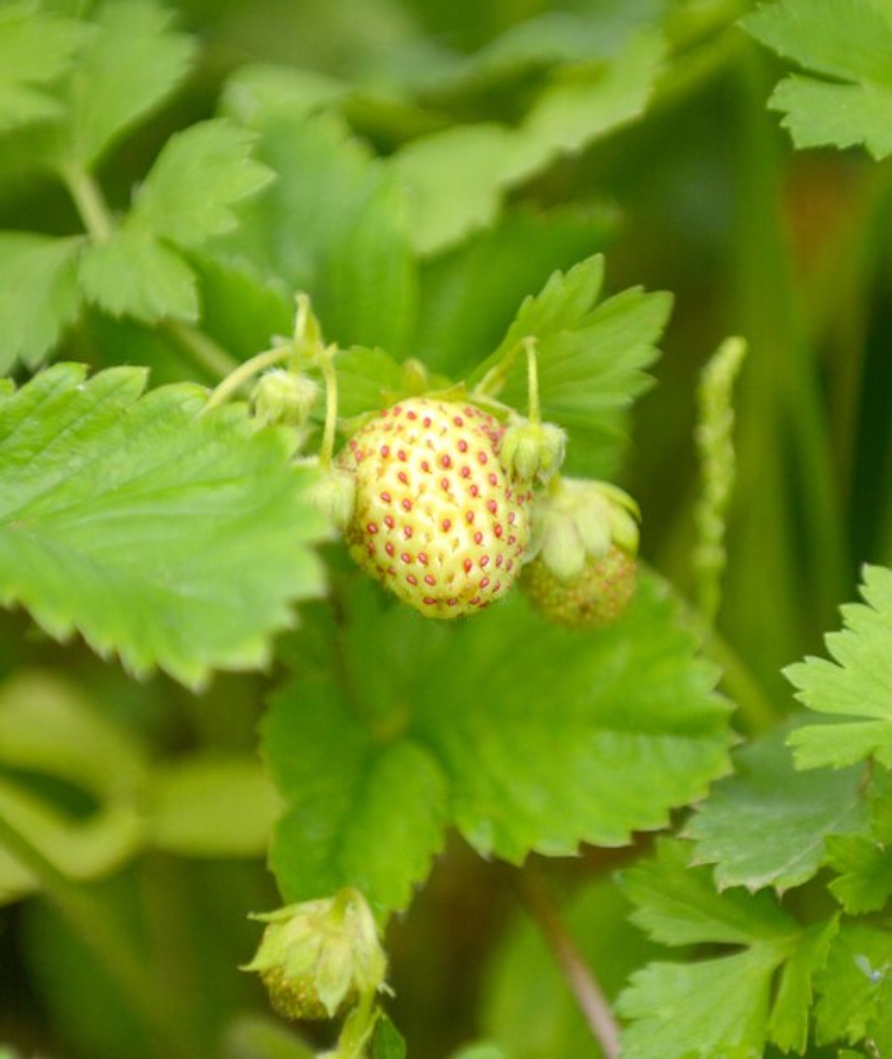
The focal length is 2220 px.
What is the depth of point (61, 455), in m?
0.171
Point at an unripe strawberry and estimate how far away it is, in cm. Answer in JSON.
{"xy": [435, 506], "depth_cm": 16.6}
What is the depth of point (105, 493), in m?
0.167
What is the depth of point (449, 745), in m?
0.197
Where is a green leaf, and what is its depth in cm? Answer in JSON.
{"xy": [478, 738], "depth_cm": 19.6}
